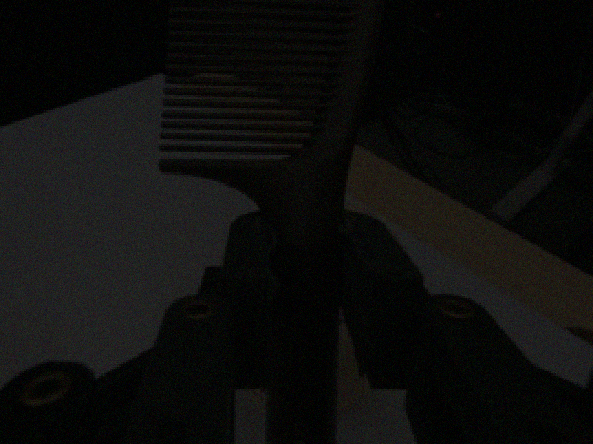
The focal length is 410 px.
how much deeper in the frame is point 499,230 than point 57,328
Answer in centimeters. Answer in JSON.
{"result_cm": 13.4}
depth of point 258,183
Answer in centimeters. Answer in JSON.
{"result_cm": 9.5}
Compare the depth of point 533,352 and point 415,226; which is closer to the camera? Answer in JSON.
{"result": "point 533,352"}
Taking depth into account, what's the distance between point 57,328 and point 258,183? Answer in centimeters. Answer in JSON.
{"result_cm": 25.1}
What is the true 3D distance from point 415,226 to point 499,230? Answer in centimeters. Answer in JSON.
{"result_cm": 8.3}
